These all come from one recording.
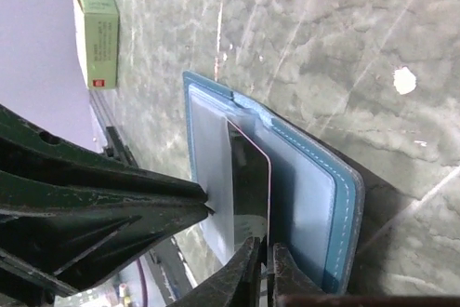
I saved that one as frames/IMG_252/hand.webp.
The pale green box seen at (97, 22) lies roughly 33.3 cm from the fingertips.
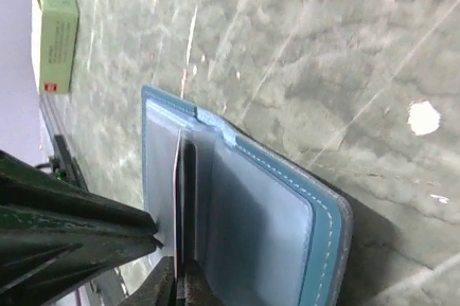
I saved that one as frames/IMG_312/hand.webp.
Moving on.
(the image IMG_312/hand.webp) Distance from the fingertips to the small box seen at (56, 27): 31.9 cm.
